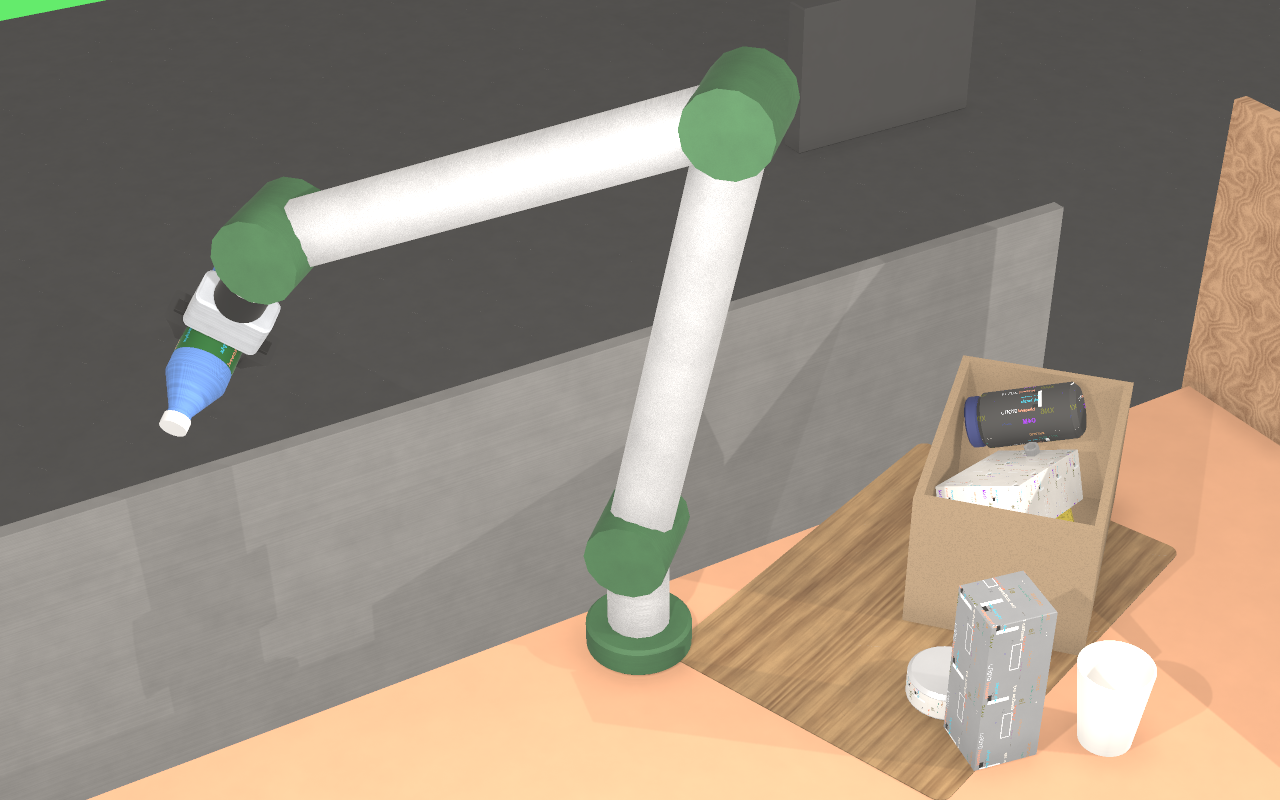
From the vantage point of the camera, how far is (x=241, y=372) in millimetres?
3989

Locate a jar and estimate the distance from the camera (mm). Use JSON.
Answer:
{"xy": [1025, 415], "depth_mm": 2105}

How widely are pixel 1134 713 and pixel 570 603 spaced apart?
2.878ft

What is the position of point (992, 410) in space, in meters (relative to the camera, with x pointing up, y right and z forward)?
(-0.012, 0.411, 2.122)

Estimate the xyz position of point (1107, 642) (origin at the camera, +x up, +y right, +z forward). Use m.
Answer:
(-0.248, 0.477, 1.860)

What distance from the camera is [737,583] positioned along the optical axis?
6.890 ft

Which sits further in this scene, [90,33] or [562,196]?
[90,33]

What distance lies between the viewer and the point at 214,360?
193.1 cm

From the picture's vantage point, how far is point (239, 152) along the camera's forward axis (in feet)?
16.085

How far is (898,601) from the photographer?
206.8 centimetres

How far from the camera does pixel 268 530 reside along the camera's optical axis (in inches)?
84.89

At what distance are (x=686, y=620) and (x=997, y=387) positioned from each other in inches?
19.41

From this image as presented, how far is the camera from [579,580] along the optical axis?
8.068 feet

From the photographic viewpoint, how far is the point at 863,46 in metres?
4.784

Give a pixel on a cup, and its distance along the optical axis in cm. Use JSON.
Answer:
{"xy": [1112, 695], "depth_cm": 180.3}

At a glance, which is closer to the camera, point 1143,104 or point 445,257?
point 445,257

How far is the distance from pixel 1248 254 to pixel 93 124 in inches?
143.68

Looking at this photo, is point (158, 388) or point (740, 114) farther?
point (158, 388)

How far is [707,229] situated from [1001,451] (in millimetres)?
659
